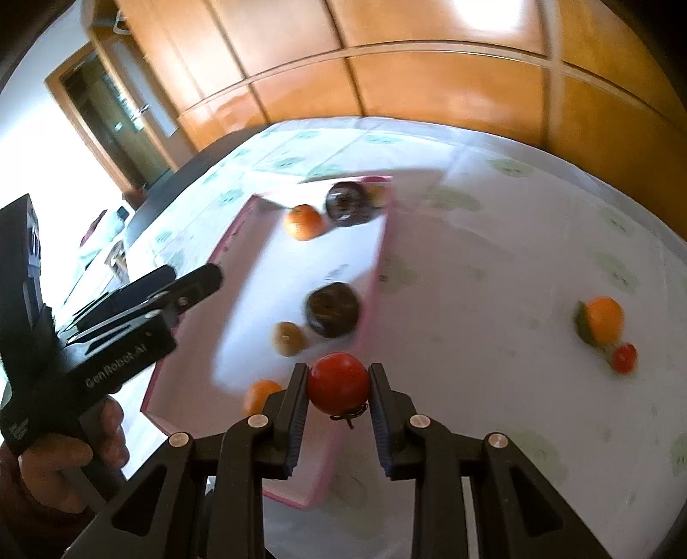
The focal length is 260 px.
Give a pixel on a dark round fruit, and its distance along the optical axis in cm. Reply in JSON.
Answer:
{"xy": [347, 202], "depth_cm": 24.3}

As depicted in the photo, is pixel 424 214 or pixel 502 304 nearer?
pixel 502 304

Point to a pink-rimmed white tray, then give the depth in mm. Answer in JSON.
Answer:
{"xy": [286, 276], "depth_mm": 256}

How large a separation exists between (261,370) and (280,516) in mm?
121

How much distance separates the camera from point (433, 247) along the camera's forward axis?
9.00 inches

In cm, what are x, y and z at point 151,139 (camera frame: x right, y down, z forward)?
(-138.9, -119.6, 132.9)

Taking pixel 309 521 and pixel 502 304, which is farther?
pixel 502 304

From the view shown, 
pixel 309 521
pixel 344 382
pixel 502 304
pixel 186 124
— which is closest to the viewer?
pixel 344 382

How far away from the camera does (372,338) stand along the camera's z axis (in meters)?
0.199

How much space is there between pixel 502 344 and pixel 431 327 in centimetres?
5.8

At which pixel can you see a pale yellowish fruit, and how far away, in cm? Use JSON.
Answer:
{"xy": [289, 338], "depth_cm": 19.0}

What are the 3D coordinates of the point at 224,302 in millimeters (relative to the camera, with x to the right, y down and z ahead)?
(-121, 3, 263)

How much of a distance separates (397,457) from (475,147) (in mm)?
400

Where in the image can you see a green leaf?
(584, 325)

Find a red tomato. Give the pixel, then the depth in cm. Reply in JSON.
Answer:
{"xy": [338, 383], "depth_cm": 10.3}

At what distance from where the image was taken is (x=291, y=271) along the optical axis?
0.257 metres

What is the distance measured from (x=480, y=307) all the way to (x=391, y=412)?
144mm

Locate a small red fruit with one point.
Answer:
[624,357]

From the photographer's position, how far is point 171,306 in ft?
0.385

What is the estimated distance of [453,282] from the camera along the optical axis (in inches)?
8.07

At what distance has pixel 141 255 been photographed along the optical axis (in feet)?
1.405

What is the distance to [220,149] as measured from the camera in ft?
2.121

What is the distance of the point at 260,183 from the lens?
0.398 m
